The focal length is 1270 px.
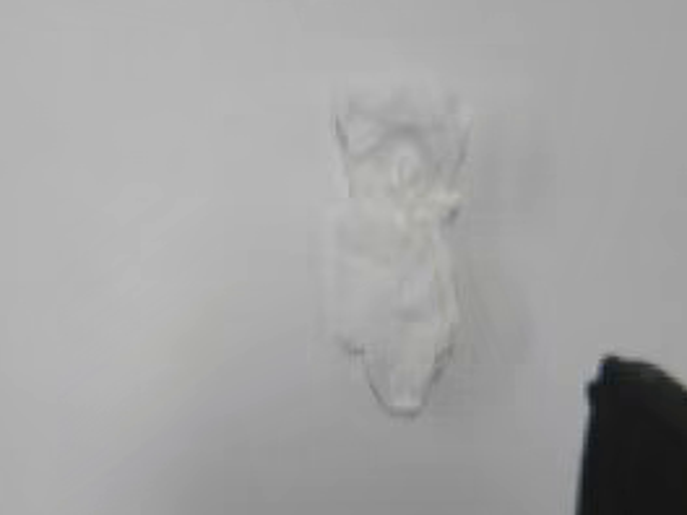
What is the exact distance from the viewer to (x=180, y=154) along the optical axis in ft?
1.397

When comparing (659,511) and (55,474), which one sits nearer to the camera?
(659,511)

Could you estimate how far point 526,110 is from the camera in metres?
0.436

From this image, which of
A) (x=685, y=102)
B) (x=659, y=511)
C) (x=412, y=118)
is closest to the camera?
(x=659, y=511)

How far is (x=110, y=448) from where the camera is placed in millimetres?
412

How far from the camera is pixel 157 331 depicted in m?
0.418

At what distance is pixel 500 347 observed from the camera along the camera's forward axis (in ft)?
1.394

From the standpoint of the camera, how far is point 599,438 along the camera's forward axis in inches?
4.64

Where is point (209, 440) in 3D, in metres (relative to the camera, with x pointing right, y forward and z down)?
(-0.043, 0.414, 0.058)

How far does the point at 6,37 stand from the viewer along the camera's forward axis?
0.427m

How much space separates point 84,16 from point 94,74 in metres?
0.021

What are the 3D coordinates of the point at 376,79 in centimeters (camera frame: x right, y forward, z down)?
(1.1, 43.3, -6.1)

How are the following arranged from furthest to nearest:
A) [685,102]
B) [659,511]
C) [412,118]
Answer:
[685,102] > [412,118] > [659,511]

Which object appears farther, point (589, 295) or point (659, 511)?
point (589, 295)

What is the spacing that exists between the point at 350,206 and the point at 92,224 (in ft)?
0.281

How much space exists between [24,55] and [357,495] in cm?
18.3

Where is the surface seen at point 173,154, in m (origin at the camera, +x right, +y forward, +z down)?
(-0.057, 0.426, -0.034)

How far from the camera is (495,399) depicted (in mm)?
423

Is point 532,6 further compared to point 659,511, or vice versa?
point 532,6

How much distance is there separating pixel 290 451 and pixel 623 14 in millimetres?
186

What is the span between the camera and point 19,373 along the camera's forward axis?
1.354 feet

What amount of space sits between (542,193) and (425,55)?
6.1cm

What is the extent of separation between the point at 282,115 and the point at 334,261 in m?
0.053
